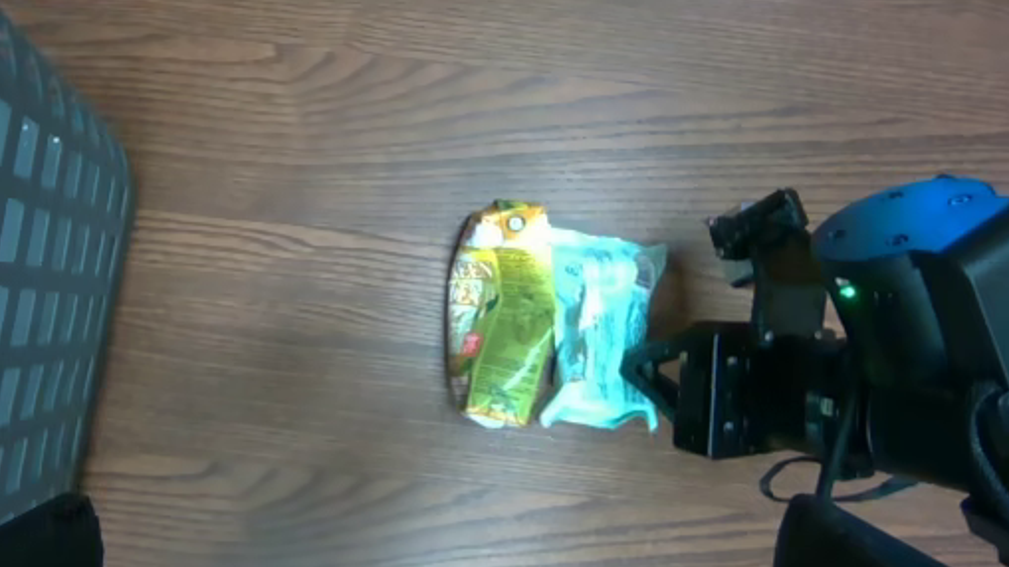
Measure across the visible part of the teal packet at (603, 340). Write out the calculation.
Real size ≈ 12.2 cm
Edges: (598, 426), (609, 238)
Size in the image = √((609 - 598)² + (426 - 238)²) = 188 px
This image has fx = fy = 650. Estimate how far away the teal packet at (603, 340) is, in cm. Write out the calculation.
Distance from the camera = focal length × real size / size in the image = 650 × 12.2 / 188 = 42.2 cm
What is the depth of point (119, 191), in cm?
38.9
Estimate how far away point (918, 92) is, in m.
0.450
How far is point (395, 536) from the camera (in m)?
0.428
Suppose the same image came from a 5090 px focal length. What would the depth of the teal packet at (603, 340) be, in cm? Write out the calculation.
Distance from the camera = focal length × real size / size in the image = 5090 × 12.2 / 188 = 330.3 cm
